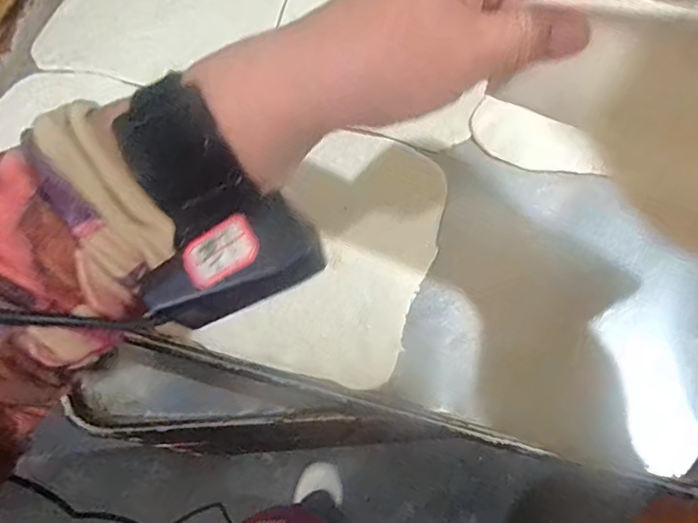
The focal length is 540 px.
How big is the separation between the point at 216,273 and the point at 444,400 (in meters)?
0.19

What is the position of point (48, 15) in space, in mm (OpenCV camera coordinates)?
(-268, -219, 499)

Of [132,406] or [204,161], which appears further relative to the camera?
[132,406]

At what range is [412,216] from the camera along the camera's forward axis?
0.39 m

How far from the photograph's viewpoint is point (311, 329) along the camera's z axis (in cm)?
36.2

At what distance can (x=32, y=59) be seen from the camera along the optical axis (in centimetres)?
48.0

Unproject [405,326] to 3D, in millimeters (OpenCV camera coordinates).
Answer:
(38, 44, 358)

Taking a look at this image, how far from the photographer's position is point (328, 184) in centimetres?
39.7

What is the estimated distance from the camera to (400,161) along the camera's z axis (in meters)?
0.40

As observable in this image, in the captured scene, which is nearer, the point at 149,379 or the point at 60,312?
the point at 60,312

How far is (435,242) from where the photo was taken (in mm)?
382

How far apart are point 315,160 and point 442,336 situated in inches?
6.06

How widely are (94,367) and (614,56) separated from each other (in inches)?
14.47

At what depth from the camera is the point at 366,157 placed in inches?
15.90

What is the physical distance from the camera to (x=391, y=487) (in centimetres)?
121.3

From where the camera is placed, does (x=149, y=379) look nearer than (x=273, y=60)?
No

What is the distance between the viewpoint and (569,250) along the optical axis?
1.251ft

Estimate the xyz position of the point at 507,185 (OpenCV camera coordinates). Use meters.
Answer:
(0.120, -0.057, 0.402)

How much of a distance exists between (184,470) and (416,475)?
52.6 centimetres

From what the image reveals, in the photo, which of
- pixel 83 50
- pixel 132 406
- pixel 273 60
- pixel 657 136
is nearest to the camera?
pixel 273 60

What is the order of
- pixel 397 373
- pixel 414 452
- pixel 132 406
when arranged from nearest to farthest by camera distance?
1. pixel 397 373
2. pixel 132 406
3. pixel 414 452

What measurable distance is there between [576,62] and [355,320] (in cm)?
20.4

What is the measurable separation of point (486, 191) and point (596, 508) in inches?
40.57
